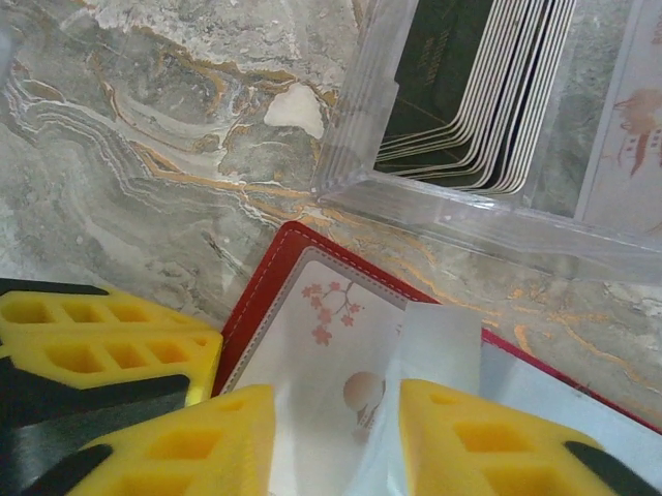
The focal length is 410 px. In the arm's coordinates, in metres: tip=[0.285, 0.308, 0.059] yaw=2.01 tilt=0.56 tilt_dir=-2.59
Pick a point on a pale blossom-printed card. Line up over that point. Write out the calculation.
Pale blossom-printed card: pixel (331, 332)
Spot straight below the gripper: (344, 369)
Error right in the picture ≈ -0.004 m
Error up in the picture ≈ 0.012 m
Picture right, in the arm's axes = (cos(yaw), sin(yaw)) = (cos(2.01), sin(2.01)) = (-0.425, 0.905)
Picture up, in the arm's axes = (-sin(yaw), cos(yaw)) = (-0.905, -0.425)
Move = error right × picture right + error up × picture up = -0.004 × (-0.425, 0.905) + 0.012 × (-0.905, -0.425) = (-0.009, -0.009) m
Goal = tip + move = (0.285, 0.308) + (-0.009, -0.009) = (0.276, 0.299) m
Distance to move = √((-0.009)² + (-0.009)²) = 0.013 m
Lined up before moving (within 0.02 m)? 0.013 < 0.02, so yes
